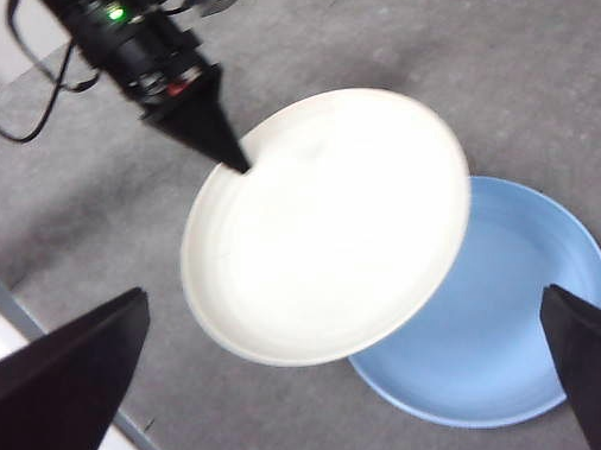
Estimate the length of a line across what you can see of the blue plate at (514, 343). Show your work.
Real size ≈ 18.5 cm
Opposite edges: (428, 420), (569, 213)
Apparent size = √((569 − 428)² + (420 − 213)²) = 250 px
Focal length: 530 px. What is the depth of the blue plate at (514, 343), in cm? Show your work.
Depth = focal length × real size / apparent size = 530 × 18.5 / 250 = 39.2 cm
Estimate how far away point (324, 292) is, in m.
0.324
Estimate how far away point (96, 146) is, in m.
0.614
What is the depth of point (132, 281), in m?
0.485
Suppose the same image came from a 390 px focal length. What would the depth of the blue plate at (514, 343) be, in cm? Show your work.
Depth = focal length × real size / apparent size = 390 × 18.5 / 250 = 28.9 cm
